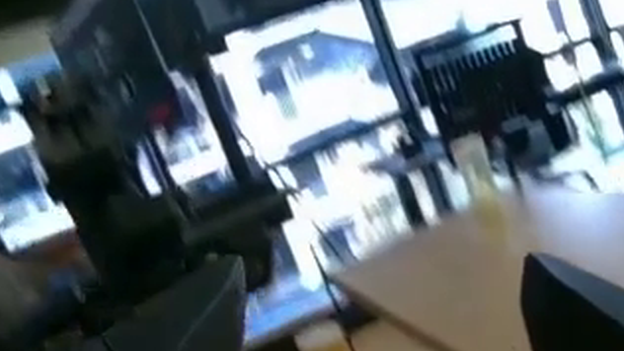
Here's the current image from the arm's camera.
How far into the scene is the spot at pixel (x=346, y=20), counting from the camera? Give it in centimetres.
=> 358.3 cm from the camera.
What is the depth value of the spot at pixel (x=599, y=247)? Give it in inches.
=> Around 14.3 in.
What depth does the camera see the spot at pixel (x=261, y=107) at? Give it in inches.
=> Its depth is about 141.2 in.
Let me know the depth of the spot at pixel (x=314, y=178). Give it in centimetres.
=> About 359.3 cm from the camera.
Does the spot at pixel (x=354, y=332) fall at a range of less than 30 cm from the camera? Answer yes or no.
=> no
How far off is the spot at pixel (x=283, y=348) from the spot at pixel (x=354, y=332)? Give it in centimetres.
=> About 8.9 cm, straight-line.
